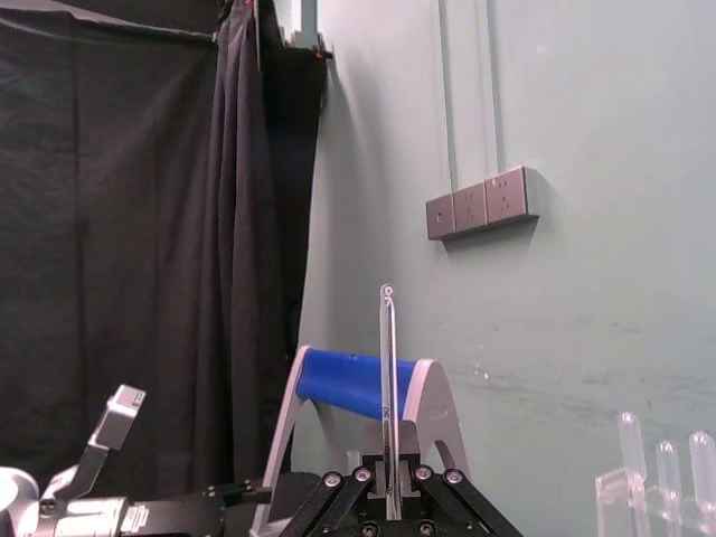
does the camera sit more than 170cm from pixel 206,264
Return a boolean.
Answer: false
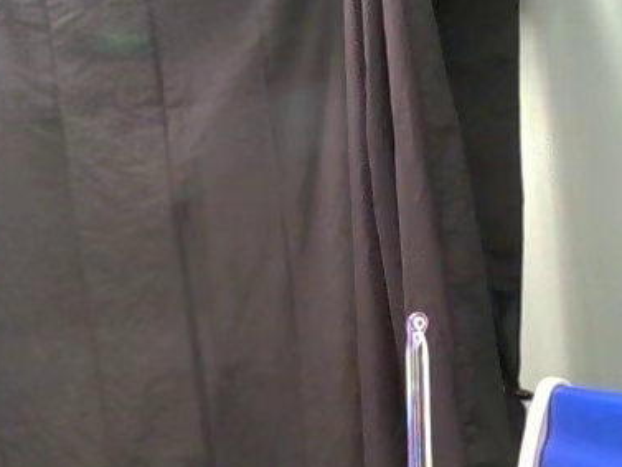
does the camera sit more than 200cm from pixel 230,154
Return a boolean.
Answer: false
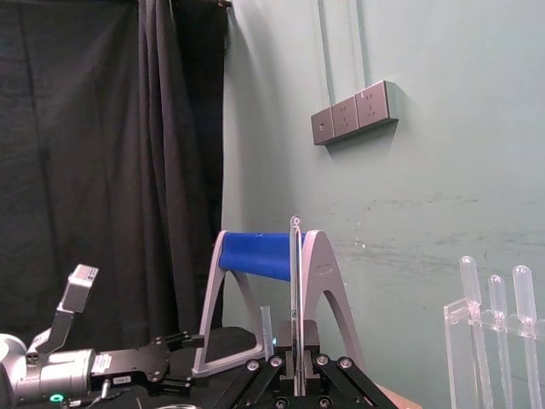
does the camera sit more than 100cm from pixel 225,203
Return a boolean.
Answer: true
